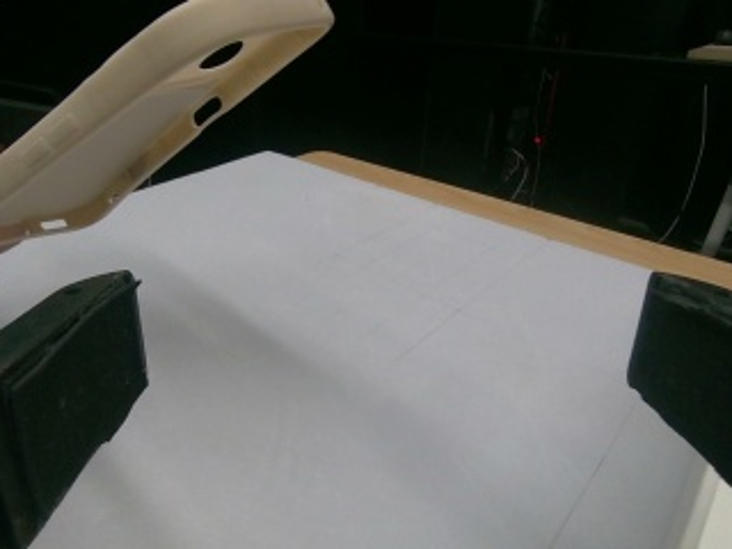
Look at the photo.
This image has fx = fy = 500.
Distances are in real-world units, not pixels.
Prompt: how far the point at 598,362 from the point at 527,353
Tell me briefly.
Response: Around 0.042 meters.

Prompt: I want the one farther from the camera, the point at 131,115 or the point at 351,120. Tell me briefly.
Response: The farther one is the point at 351,120.

Prompt: Is it the point at 394,431 or the point at 527,353 that's farther from the camera? Tell me briefly.
Response: The point at 527,353 is further.

Prompt: What is the distance between the camera and the point at 312,216? Tell me briefly.
Response: Depth: 0.492 meters.

